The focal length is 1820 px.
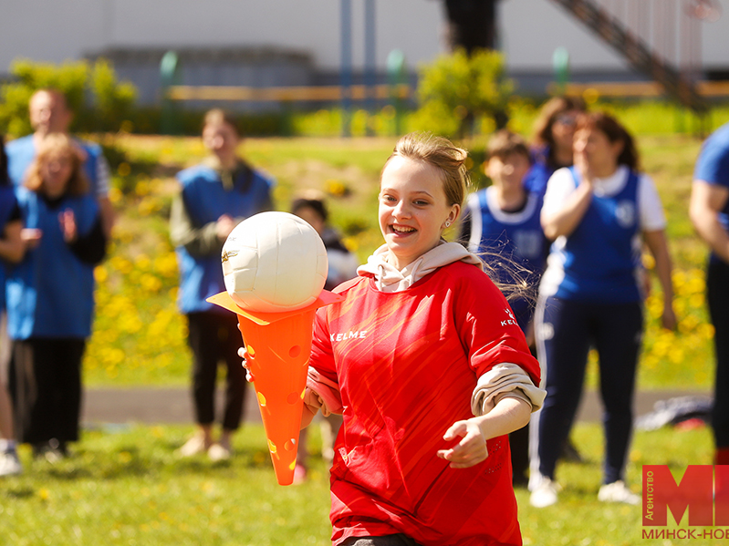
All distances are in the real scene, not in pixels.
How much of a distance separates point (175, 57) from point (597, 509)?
84.6ft

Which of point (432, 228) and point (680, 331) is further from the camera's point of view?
point (680, 331)

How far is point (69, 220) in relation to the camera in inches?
521

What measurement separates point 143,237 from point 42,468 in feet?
50.8

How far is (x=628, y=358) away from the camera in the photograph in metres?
11.0

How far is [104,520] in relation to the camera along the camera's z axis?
1009 centimetres

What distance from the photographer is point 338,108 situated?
128ft

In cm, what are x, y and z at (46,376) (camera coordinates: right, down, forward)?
(-230, 75, 1318)

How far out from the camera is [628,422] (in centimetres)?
1107

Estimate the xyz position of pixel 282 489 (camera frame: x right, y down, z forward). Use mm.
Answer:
(-523, 1376, 11573)

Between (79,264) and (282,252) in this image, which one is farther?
(79,264)

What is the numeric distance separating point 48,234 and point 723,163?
4.99 m

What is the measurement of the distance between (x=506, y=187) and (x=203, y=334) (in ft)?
10.7

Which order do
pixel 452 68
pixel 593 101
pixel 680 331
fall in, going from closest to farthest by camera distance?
pixel 680 331
pixel 452 68
pixel 593 101

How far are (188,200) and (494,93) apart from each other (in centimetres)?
1537

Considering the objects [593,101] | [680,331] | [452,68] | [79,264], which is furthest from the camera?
[593,101]

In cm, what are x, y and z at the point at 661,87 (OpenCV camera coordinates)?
(585, -365, 3581)

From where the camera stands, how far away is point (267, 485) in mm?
11832

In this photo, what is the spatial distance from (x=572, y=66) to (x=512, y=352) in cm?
3776

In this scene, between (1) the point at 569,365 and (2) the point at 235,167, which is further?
(2) the point at 235,167

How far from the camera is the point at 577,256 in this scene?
1099 cm

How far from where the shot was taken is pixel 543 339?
11.3m

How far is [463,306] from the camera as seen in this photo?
5170 mm
